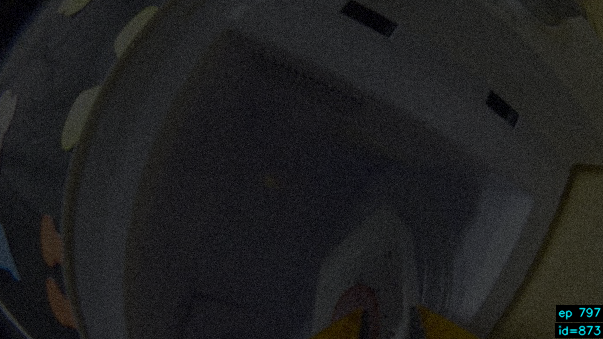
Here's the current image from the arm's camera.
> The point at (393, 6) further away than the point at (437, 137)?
No.
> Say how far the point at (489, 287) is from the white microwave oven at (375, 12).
167 mm.
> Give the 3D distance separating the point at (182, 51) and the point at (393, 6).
73 mm.
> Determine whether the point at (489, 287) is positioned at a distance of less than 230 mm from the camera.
Yes.
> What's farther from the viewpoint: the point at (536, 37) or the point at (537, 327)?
The point at (537, 327).
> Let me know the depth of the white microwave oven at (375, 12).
84 mm.
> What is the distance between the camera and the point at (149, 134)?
86 mm.
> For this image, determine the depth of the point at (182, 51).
82 mm.
